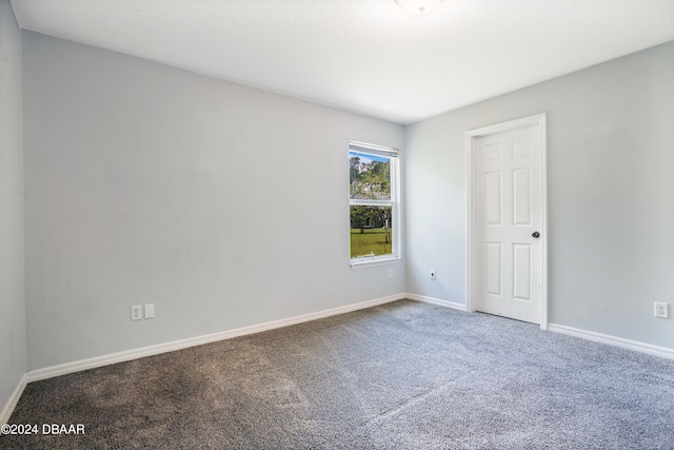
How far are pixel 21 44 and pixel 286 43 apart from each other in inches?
71.1

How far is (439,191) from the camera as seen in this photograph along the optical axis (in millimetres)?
4230

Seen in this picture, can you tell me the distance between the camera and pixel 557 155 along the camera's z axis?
124 inches

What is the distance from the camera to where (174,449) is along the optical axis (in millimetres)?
1585

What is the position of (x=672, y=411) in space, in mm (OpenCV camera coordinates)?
(1910, 1061, 1876)

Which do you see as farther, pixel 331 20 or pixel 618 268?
pixel 618 268

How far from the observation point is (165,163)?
2.79m

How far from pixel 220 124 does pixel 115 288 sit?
1644 millimetres

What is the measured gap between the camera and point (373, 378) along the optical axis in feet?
7.53

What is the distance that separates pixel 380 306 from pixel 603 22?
133 inches

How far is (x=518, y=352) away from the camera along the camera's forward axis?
2.74 m

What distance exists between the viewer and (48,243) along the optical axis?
2336 millimetres

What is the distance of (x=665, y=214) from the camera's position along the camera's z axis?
2572mm

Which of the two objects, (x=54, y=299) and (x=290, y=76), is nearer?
(x=54, y=299)

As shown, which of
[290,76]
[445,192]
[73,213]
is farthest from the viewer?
[445,192]

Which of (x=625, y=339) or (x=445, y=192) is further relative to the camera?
(x=445, y=192)

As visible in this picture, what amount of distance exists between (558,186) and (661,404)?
188 cm

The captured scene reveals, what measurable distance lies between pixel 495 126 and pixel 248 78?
267cm

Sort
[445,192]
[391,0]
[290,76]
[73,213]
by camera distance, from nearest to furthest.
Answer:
[391,0], [73,213], [290,76], [445,192]

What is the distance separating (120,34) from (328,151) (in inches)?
83.5

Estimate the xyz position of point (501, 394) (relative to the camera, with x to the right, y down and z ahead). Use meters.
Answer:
(1.04, 1.07, 2.07)

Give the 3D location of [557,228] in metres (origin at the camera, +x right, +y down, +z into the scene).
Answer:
(2.12, 0.03, 3.17)

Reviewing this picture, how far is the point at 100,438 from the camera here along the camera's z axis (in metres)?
1.66
